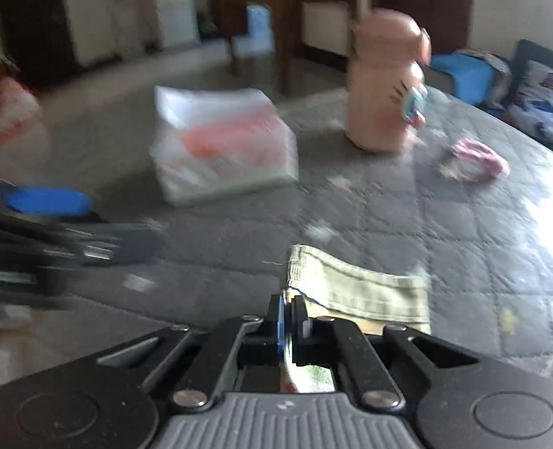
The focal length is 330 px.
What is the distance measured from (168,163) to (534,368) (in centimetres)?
31.5

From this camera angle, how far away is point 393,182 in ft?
0.98

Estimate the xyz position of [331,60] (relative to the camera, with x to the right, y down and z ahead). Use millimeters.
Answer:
(487, -1468, 2618)

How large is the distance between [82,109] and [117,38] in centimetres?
176.3

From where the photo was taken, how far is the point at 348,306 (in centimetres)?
20.5

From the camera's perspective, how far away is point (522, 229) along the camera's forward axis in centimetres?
24.4

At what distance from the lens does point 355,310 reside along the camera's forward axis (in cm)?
20.3

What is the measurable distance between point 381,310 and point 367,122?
0.22m

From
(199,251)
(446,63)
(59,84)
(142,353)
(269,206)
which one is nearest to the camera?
(142,353)

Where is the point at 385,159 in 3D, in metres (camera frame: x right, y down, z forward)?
(0.115, -0.068, 0.327)

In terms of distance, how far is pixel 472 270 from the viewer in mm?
217

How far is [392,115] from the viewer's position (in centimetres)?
31.3

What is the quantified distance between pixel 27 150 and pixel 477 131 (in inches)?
116.37

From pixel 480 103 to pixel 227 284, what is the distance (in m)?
1.44

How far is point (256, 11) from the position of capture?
3.77 m

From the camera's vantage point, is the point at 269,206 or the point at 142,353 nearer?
the point at 142,353

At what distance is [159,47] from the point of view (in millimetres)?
3641

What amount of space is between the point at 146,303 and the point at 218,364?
16.7 cm

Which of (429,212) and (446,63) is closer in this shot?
(429,212)

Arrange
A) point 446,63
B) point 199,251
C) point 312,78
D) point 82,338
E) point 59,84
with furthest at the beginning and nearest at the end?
1. point 59,84
2. point 312,78
3. point 446,63
4. point 199,251
5. point 82,338

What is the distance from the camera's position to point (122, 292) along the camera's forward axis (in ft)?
0.72

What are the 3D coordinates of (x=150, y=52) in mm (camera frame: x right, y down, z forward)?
(-1733, -2356, 3769)

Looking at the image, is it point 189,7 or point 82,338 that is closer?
point 82,338
